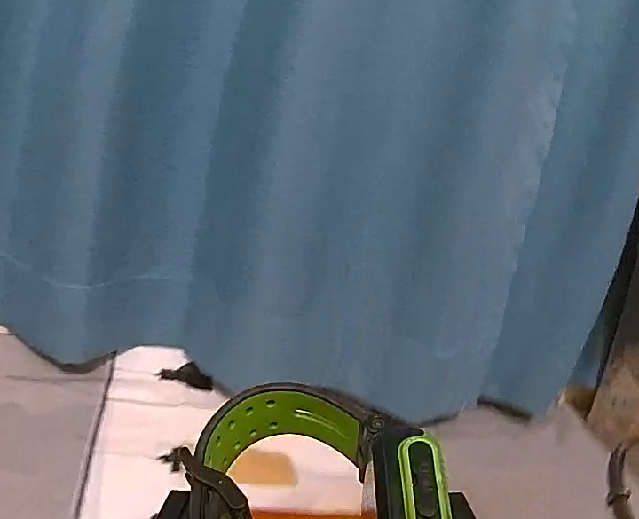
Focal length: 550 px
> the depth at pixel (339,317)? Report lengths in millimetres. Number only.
595
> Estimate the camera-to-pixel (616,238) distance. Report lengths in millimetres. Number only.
620
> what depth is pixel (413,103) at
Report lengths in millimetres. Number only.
547
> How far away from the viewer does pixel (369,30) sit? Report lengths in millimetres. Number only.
517
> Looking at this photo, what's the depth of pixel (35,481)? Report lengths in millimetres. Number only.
392
